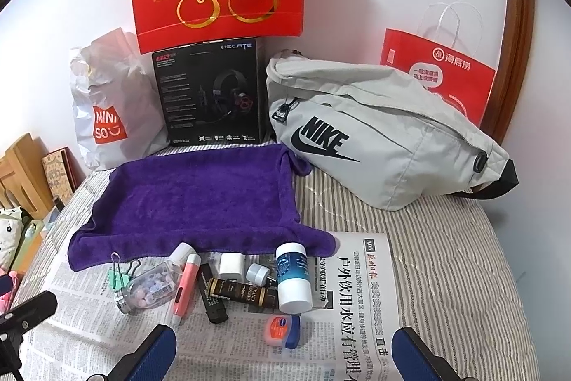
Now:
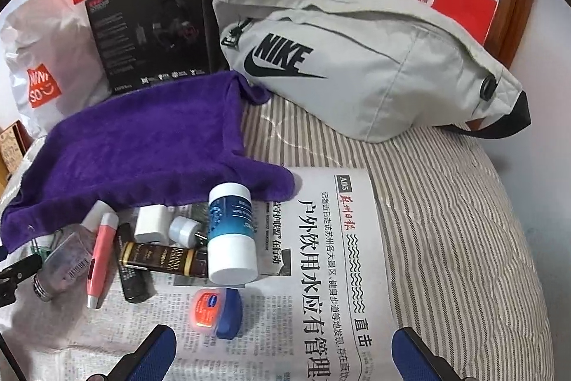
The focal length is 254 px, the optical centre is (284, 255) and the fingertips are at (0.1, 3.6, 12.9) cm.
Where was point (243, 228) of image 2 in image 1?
[304, 275]
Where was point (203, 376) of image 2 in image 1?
[275, 372]
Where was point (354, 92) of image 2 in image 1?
[378, 174]
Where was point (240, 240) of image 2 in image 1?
[302, 283]
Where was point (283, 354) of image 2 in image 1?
[329, 358]
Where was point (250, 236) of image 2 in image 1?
[308, 280]
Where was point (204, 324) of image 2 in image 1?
[276, 338]
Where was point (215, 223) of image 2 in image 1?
[284, 270]
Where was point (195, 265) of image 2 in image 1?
[266, 298]
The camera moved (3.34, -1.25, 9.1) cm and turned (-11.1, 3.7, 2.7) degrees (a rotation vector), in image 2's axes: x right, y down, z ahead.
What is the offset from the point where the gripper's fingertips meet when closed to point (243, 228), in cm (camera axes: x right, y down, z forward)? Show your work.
In image 1: (304, 275)
Lens distortion: small
Without the rotation = (304, 275) rotated by (11.1, -3.7, -2.7) degrees = (287, 225)
Disparity in x = 287 - 243 = 44 px
Pixels from centre = 287 - 284 = 3 px
Depth = (focal length · move right - pixels from centre · move ahead) / disparity = (254 · 3.34 - 3 · 9.1) / 44 = (848.36 - 27.3) / 44 = 821.06 / 44 = 18.7 cm
Right of the camera = (x - centre x) · depth / focal length = (243 - 284) · 18.7 / 254 = -3.0 cm
Down from the camera = (y - centre y) · depth / focal length = (228 - 255) · 18.7 / 254 = -2.0 cm
Offset = (right, down, depth) - fingertips = (-3.0, -2.0, 18.7) - (0.1, 3.6, 12.9) = (-3.1, -5.6, 5.8) cm
If I closed now, would that point be between the fingertips? no
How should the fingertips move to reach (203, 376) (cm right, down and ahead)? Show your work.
In image 1: (275, 372)
Lens distortion: too large to triangulate
Depth ≈ 14.9 cm
Right of the camera ≈ -5.4 cm
Down from the camera ≈ 8.1 cm
Offset = (right, down, depth) - fingertips = (-5.4, 8.1, 14.9) - (0.1, 3.6, 12.9) = (-5.5, 4.5, 2.0) cm
If I closed now, would that point be between the fingertips? no
